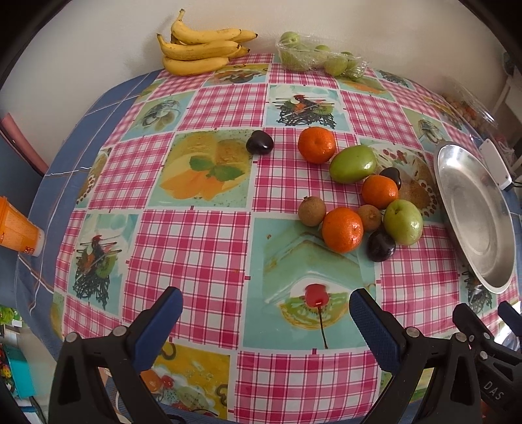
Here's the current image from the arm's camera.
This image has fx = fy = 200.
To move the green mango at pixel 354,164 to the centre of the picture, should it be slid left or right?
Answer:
left
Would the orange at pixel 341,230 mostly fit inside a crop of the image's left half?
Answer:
no
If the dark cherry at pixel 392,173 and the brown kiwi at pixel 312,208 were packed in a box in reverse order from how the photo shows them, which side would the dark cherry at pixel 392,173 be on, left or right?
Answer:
left
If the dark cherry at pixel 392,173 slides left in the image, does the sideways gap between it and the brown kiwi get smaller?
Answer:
yes
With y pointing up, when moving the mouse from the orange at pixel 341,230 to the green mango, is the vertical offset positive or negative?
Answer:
positive
